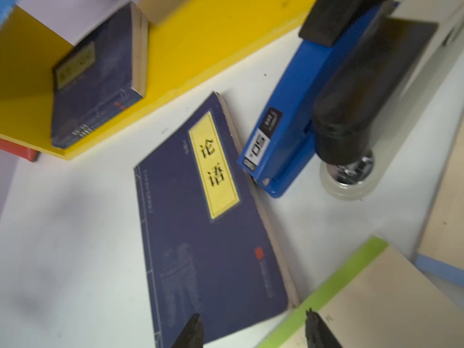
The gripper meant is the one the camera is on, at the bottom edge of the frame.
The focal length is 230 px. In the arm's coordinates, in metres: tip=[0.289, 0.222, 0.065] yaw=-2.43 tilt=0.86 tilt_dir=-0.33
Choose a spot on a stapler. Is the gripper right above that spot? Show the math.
Stapler: at (372, 62)
Going straight down, the gripper lands at: (297, 306)
Error right in the picture ≈ 0.055 m
Error up in the picture ≈ 0.103 m
Picture right, in the arm's axes = (cos(yaw), sin(yaw)) = (cos(-2.43), sin(-2.43)) = (-0.757, -0.653)
Picture up, in the arm's axes = (-sin(yaw), cos(yaw)) = (0.653, -0.757)
Move = error right × picture right + error up × picture up = 0.055 × (-0.757, -0.653) + 0.103 × (0.653, -0.757) = (0.026, -0.114) m
Target = tip + move = (0.289, 0.222) + (0.026, -0.114) = (0.315, 0.108) m
Length of the move = √(0.026² + (-0.114)²) = 0.117 m
Lined up (within 0.02 m)? 0.117 ≥ 0.02, so no
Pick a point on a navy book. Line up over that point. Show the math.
Navy book: at (218, 274)
Going straight down, the gripper lands at: (297, 306)
Error right in the picture ≈ -0.059 m
Error up in the picture ≈ 0.015 m
Picture right, in the arm's axes = (cos(yaw), sin(yaw)) = (cos(-2.43), sin(-2.43)) = (-0.757, -0.653)
Picture up, in the arm's axes = (-sin(yaw), cos(yaw)) = (0.653, -0.757)
Move = error right × picture right + error up × picture up = -0.059 × (-0.757, -0.653) + 0.015 × (0.653, -0.757) = (0.054, 0.027) m
Target = tip + move = (0.289, 0.222) + (0.054, 0.027) = (0.343, 0.249) m
Length of the move = √(0.054² + 0.027²) = 0.060 m
Already lined up (within 0.02 m)? 0.060 ≥ 0.02, so no
